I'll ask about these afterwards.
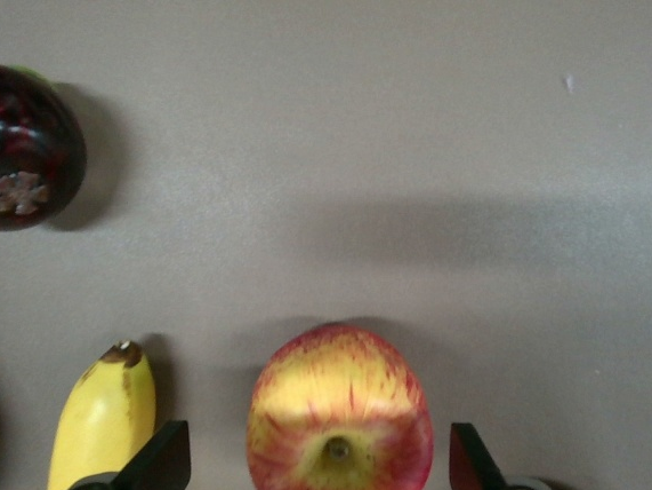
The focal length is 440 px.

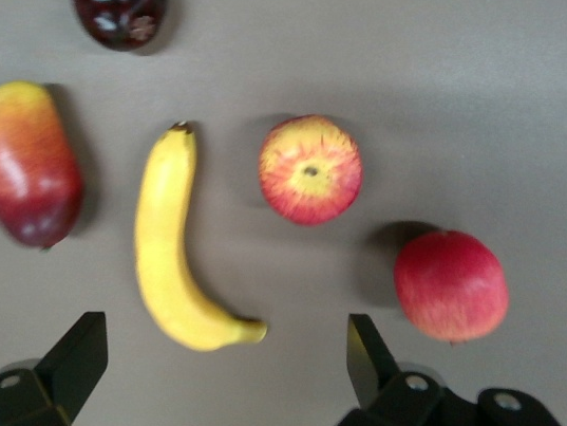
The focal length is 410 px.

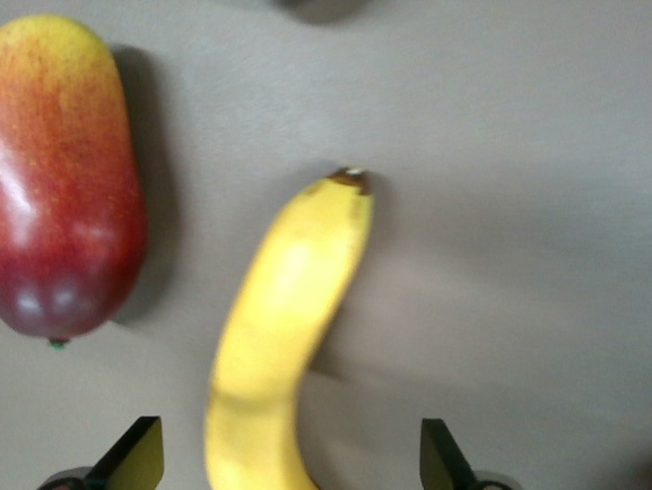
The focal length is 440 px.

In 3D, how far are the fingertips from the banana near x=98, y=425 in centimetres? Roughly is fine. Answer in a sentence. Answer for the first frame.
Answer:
The distance from the fingertips to the banana near x=98, y=425 is 9 cm.
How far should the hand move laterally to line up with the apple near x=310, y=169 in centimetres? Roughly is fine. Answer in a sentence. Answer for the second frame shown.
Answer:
To be in line with the apple near x=310, y=169, the fingertips should slide 5 cm right.
